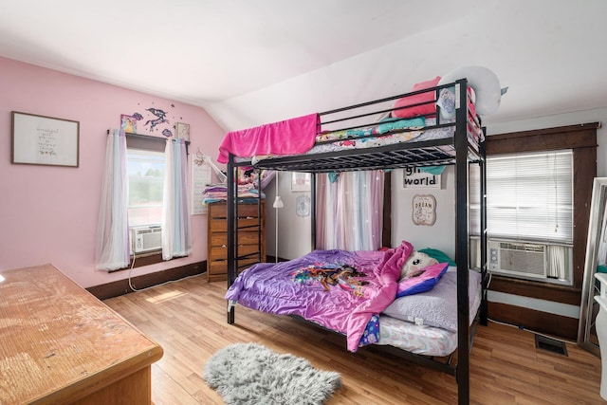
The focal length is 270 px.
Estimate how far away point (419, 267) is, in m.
2.436
